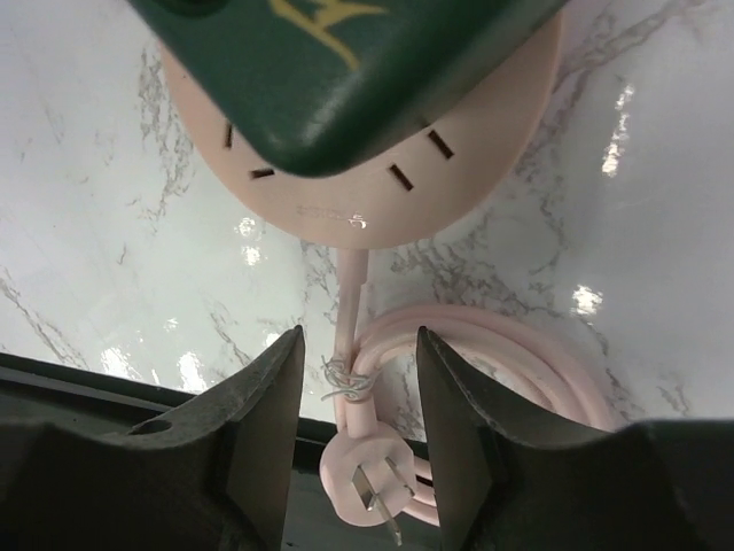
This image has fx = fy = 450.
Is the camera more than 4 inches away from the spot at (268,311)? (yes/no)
yes
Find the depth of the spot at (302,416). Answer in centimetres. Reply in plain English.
The camera is separated from the spot at (302,416) by 21.1 centimetres.
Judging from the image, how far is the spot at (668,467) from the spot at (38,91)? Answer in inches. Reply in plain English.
Going straight from the spot at (668,467) to the spot at (38,91) covers 9.1 inches.
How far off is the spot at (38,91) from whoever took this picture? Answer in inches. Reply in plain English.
Looking through the camera, the spot at (38,91) is about 7.0 inches away.
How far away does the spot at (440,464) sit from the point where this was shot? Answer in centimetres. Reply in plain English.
The z-distance from the camera to the spot at (440,464) is 10.3 centimetres.
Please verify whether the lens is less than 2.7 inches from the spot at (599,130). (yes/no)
no
